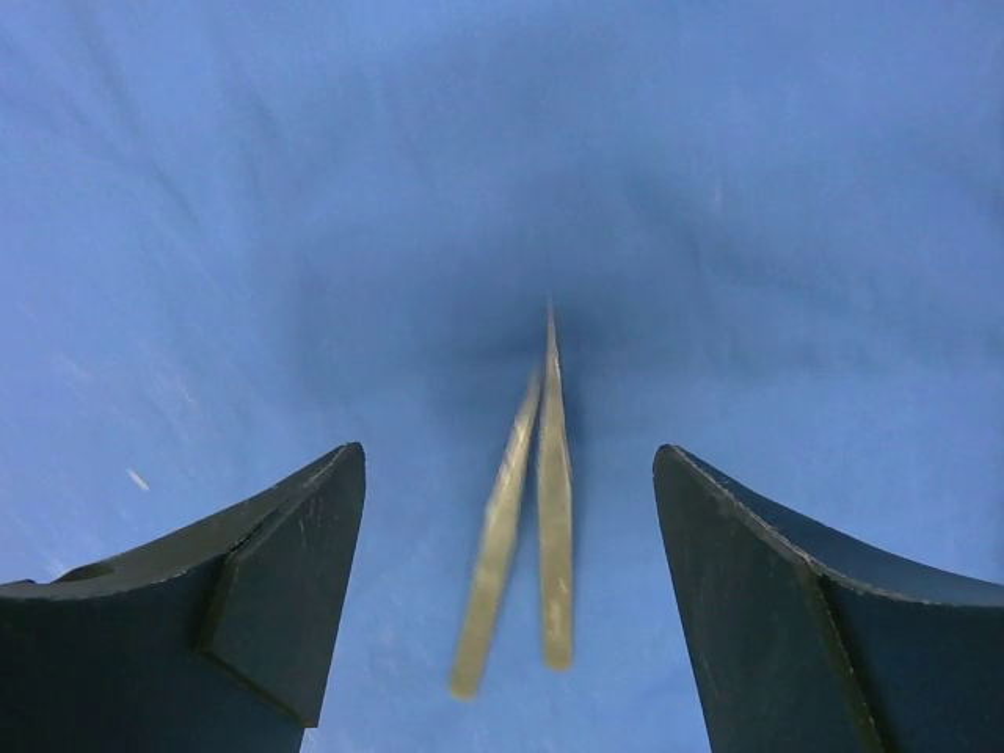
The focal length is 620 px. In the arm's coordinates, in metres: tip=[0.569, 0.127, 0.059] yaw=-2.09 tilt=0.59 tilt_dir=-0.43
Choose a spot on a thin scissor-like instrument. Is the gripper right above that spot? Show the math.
Thin scissor-like instrument: pixel (545, 391)
Spot straight below the gripper: (517, 411)
Error right in the image: about 0.008 m
Error up in the image: about 0.007 m
Image right, in the arm's axes = (cos(yaw), sin(yaw)) = (cos(-2.09), sin(-2.09)) = (-0.496, -0.868)
Image up, in the arm's axes = (-sin(yaw), cos(yaw)) = (0.868, -0.496)
Move = error right * image right + error up * image up = 0.008 * (-0.496, -0.868) + 0.007 * (0.868, -0.496) = (0.002, -0.010) m
New position = tip + move = (0.569, 0.127) + (0.002, -0.010) = (0.571, 0.117) m
Distance to move = sqrt(0.002^2 + (-0.010)^2) = 0.010 m
Lined up (within 0.02 m)? 0.010 < 0.02, so yes
